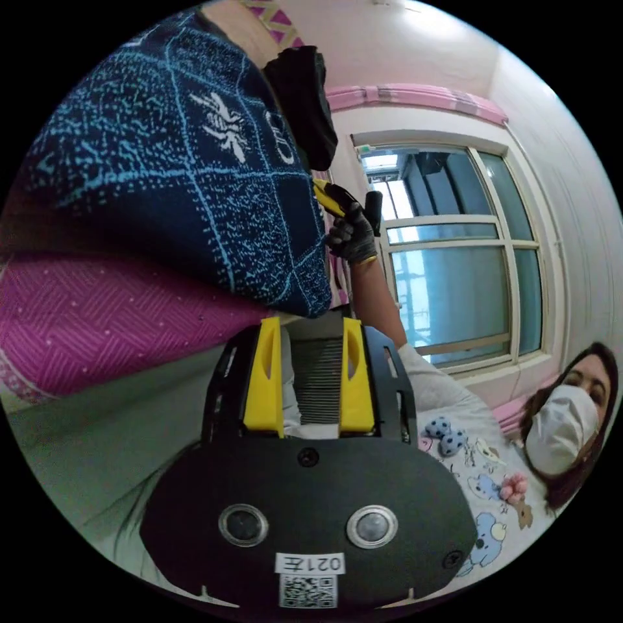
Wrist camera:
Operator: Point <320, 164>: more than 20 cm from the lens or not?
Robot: yep
